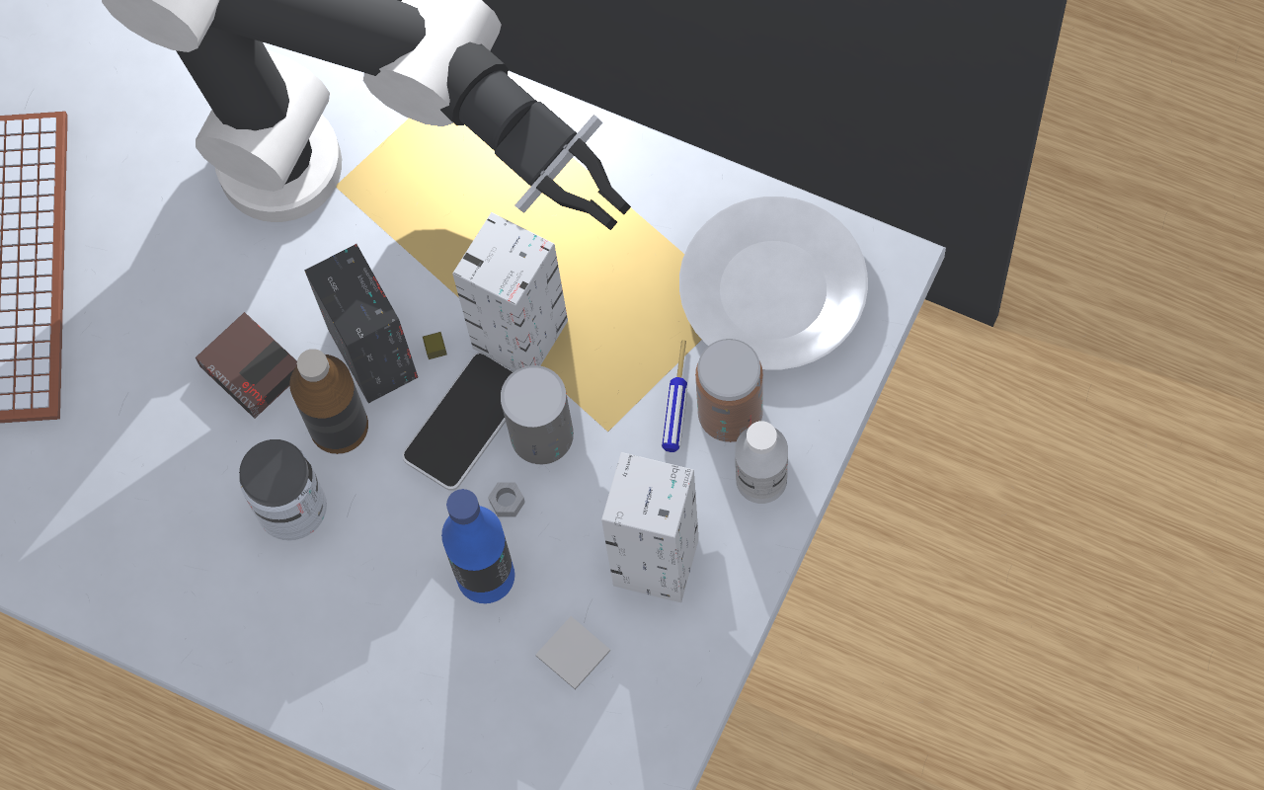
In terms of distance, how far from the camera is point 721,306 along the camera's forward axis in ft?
9.273

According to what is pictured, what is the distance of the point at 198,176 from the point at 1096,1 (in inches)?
60.99

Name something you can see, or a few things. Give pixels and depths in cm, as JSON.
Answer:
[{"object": "nut", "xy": [502, 490], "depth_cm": 275.7}, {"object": "tile", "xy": [573, 653], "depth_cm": 269.9}]

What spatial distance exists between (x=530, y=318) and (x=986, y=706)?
112.5cm

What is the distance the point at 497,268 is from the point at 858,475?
1133 mm

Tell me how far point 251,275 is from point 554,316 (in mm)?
345

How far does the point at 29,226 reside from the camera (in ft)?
9.457

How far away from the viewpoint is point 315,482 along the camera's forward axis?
8.845 feet

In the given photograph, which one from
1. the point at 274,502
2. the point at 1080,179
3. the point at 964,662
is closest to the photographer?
the point at 274,502

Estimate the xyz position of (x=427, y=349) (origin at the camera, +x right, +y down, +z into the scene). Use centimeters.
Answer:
(-21.5, -4.8, 280.7)

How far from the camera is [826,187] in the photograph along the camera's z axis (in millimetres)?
3556

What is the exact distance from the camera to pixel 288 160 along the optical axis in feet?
9.116

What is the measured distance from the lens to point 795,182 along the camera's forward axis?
3.586 m

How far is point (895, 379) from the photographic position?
3702 millimetres

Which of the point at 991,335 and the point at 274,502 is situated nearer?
the point at 274,502

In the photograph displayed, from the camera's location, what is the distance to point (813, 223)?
2843 millimetres

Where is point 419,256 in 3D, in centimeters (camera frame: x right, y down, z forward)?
(-22.8, -14.9, 286.8)

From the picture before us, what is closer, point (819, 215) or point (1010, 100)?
point (819, 215)
